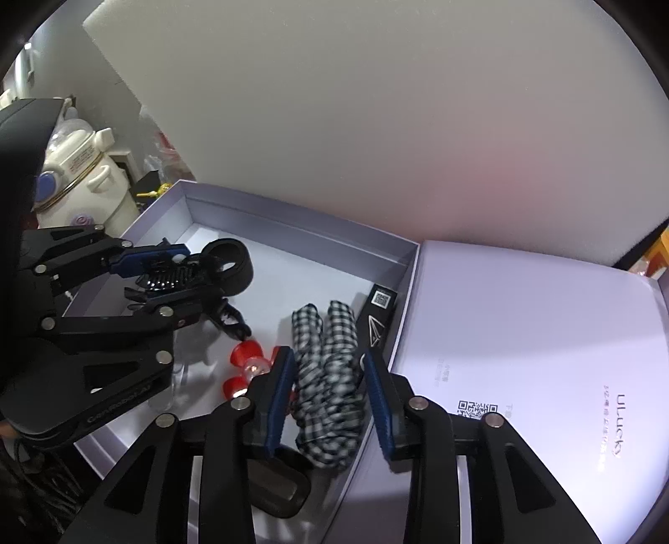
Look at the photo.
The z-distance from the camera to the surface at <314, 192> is 16.3 cm.
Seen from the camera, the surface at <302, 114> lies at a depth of 10.2 cm.
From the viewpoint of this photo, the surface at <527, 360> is 9.3 cm away.
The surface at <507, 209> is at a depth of 11.2 cm.
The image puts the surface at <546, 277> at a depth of 11.5 cm.
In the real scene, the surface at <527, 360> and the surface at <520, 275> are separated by 5.4 cm, point to point.
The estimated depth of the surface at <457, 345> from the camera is 11.1 cm.
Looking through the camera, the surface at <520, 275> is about 12.2 cm away.
